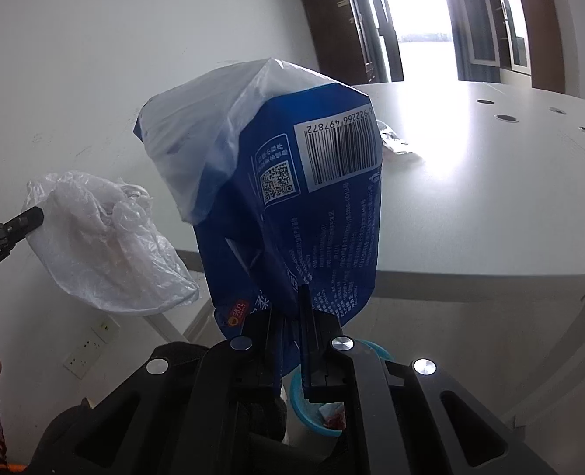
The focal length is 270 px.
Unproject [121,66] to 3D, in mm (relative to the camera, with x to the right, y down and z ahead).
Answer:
(-599, -593, 656)

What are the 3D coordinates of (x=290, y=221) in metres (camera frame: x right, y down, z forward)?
(-0.001, -0.006, 0.099)

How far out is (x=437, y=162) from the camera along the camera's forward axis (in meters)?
0.334

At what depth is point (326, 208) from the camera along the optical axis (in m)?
0.101

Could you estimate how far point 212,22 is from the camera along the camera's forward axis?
0.980m

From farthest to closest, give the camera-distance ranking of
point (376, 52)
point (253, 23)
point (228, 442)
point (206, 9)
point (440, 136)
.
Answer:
1. point (376, 52)
2. point (253, 23)
3. point (206, 9)
4. point (440, 136)
5. point (228, 442)

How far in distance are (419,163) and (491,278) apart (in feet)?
0.724

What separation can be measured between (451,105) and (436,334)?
2.502 feet

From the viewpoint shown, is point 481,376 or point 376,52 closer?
point 481,376

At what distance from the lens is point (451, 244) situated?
21.1 centimetres

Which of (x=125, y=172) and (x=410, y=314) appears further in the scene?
(x=410, y=314)

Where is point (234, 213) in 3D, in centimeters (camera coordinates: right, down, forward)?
(-1.8, -0.8, 8.4)

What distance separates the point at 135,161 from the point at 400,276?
923mm

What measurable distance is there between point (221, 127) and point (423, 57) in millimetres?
3713

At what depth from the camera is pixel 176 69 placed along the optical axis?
0.878m

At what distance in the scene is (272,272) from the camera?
3.75 inches

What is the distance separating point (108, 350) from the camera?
0.707 metres

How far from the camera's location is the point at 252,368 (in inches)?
2.89

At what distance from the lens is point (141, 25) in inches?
26.05

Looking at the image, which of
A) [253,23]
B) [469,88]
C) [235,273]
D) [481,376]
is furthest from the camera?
[253,23]

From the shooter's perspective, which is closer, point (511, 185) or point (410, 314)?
point (511, 185)

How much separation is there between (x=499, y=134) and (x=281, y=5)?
201.2cm
